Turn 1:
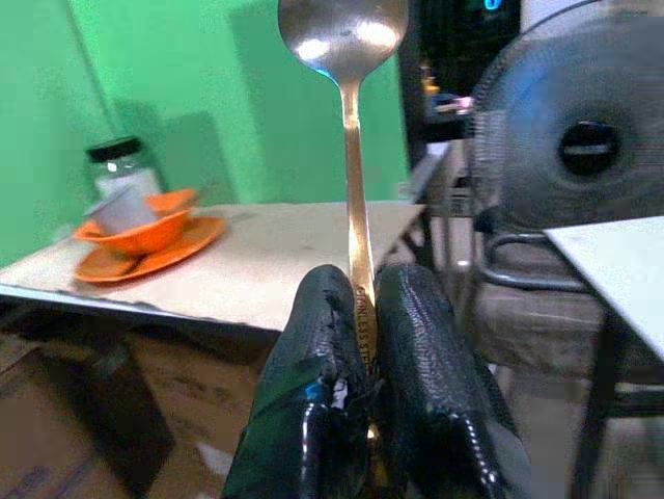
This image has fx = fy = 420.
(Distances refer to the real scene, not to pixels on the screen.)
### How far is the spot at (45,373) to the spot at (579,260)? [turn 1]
~90.3 cm

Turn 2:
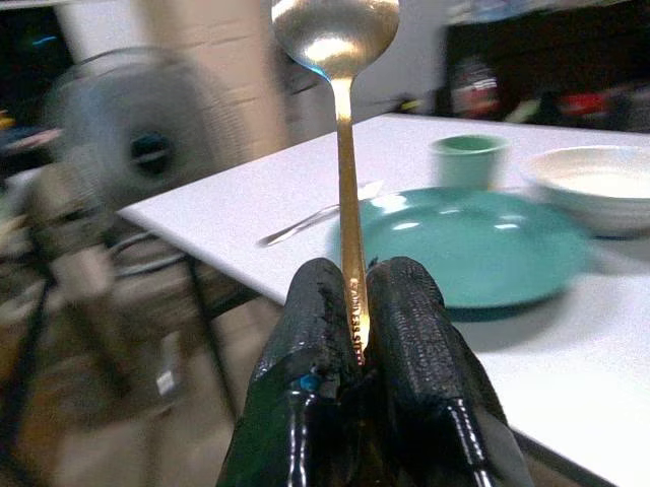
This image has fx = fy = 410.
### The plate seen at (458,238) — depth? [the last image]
~41.8 cm

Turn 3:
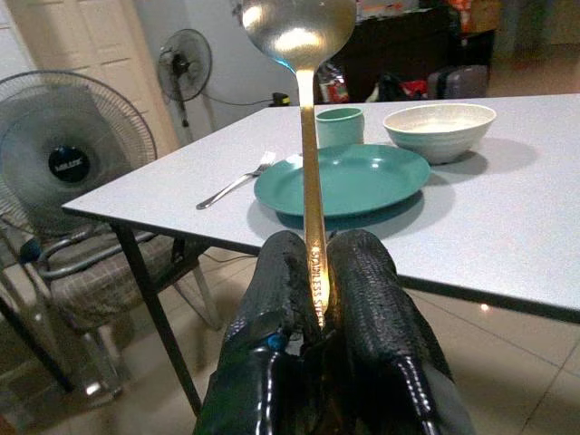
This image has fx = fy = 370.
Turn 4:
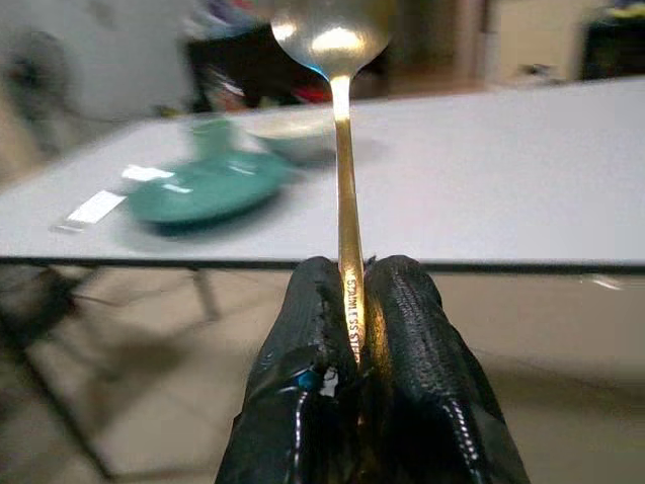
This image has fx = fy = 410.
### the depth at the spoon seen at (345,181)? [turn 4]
~11.7 cm

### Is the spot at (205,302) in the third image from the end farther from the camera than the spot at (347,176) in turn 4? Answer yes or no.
Yes

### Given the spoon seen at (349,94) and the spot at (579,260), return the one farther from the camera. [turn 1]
The spot at (579,260)

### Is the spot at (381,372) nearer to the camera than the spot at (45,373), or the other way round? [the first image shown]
The spot at (381,372)

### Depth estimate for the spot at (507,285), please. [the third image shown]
~29.6 cm

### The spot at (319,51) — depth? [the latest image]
~14.1 cm

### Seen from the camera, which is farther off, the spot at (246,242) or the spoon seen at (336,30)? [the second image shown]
The spot at (246,242)

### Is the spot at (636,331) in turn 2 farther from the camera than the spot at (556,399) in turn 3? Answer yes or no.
No

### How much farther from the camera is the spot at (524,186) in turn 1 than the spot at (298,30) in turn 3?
68.3 cm

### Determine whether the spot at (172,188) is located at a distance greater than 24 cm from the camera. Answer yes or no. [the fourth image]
Yes

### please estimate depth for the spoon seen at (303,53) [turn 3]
~13.9 cm

